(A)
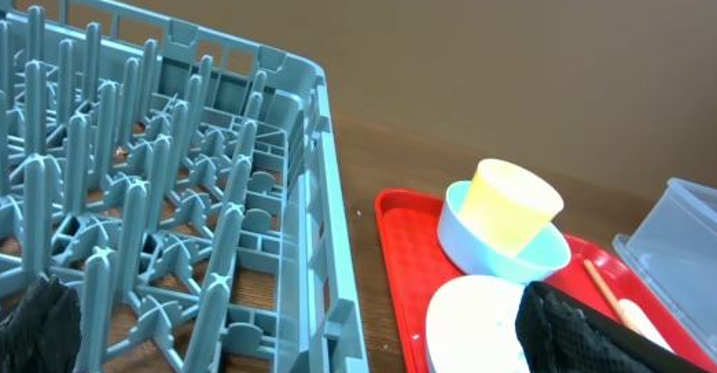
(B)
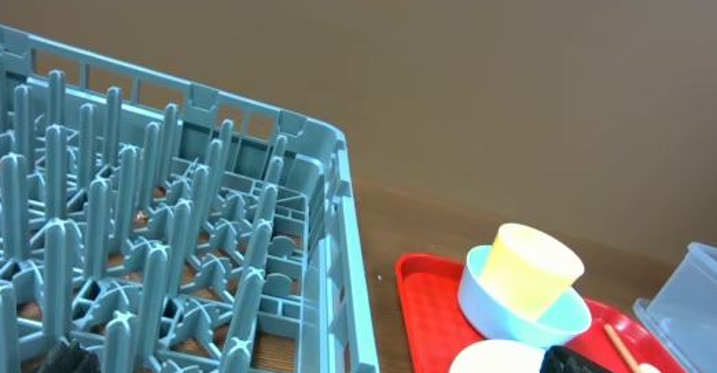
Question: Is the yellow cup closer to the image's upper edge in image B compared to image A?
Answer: No.

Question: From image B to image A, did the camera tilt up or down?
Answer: Down.

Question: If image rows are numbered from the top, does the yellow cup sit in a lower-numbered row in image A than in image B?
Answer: Yes.

